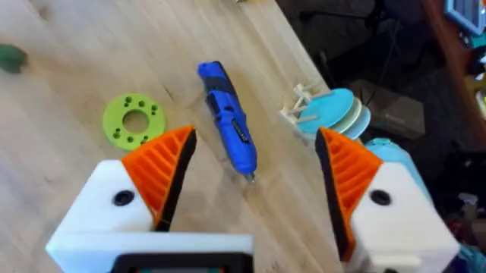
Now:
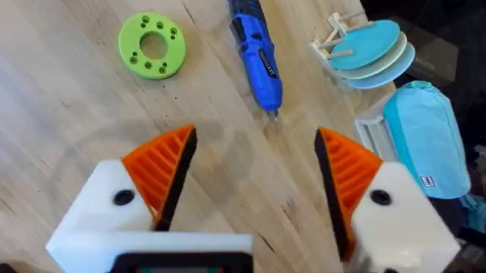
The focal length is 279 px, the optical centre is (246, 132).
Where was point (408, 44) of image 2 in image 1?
[363, 108]
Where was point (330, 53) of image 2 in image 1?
[298, 118]
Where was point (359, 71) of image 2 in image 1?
hidden
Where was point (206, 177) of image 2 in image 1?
hidden
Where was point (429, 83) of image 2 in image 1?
[388, 140]
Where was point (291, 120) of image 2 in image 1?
[268, 180]
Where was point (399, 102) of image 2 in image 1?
hidden
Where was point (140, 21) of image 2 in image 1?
[124, 101]
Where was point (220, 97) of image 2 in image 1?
[199, 164]
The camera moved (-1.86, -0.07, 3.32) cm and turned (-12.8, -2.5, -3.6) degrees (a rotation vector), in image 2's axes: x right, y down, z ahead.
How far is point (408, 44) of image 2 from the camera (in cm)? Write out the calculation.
Same point in image 1: (363, 108)
Lens distortion: small
Corrected for the turn = (363, 108) rotated by (12.8, 2.5, 3.6) degrees = (386, 50)
Disparity in x = 386 - 408 = -22 px
Pixels from centre = 386 - 246 = 140 px
Depth = (focal length * move right - pixels from centre * move ahead) / disparity = (279 * (-1.86) - 140 * 3.32) / (-22) = (-518.94 - 464.8) / (-22) = -983.74 / (-22) = 44.7 cm
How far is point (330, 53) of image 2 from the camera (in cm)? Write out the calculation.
Same point in image 1: (298, 118)
Lens distortion: small
Corrected for the turn = (298, 118) rotated by (12.8, 2.5, 3.6) degrees = (316, 57)
Disparity in x = 316 - 330 = -14 px
Pixels from centre = 316 - 246 = 70 px
Depth = (focal length * move right - pixels from centre * move ahead) / disparity = (279 * (-1.86) - 70 * 3.32) / (-14) = (-518.94 - 232.4) / (-14) = -751.34 / (-14) = 53.7 cm
